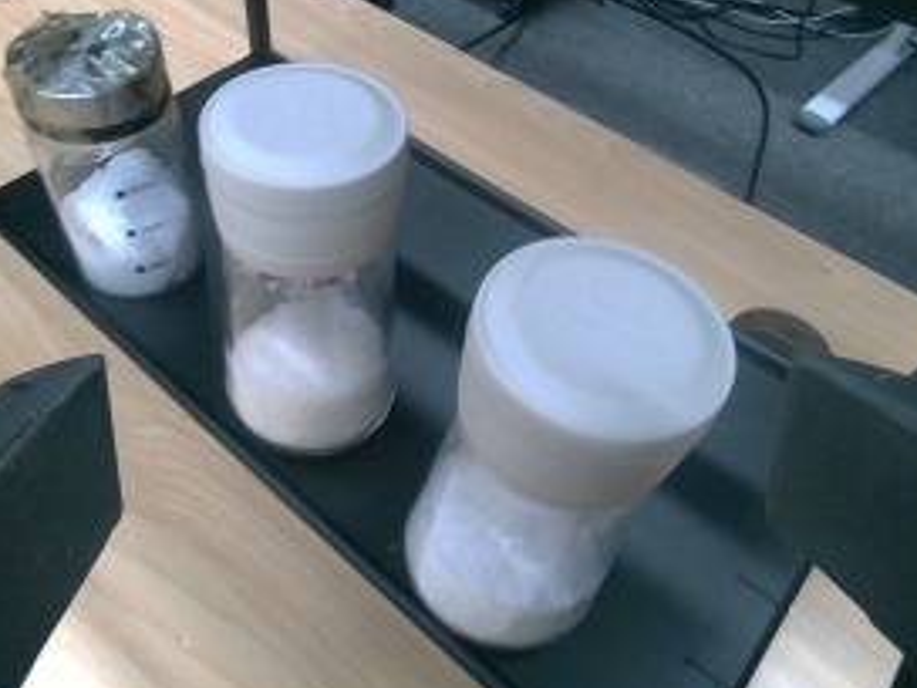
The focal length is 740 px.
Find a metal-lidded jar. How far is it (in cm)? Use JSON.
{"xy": [106, 143], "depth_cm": 27.3}
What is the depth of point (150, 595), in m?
0.269
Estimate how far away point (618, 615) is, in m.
0.257
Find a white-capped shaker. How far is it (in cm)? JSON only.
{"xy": [564, 433], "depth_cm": 15.1}
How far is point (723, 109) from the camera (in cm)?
166.6
